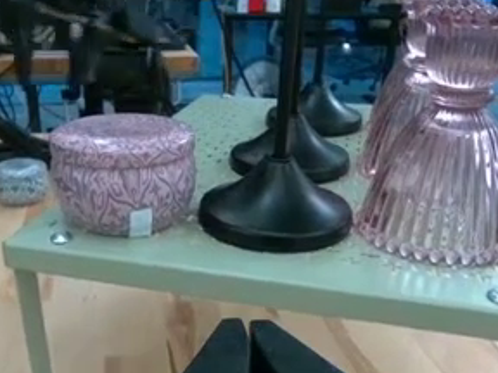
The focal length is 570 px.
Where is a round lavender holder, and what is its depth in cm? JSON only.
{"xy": [125, 163], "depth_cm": 21.7}
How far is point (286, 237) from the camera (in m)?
0.224
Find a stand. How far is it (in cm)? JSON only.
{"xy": [270, 213], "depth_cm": 22.9}
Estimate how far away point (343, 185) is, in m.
0.298
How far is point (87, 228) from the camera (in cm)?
23.9
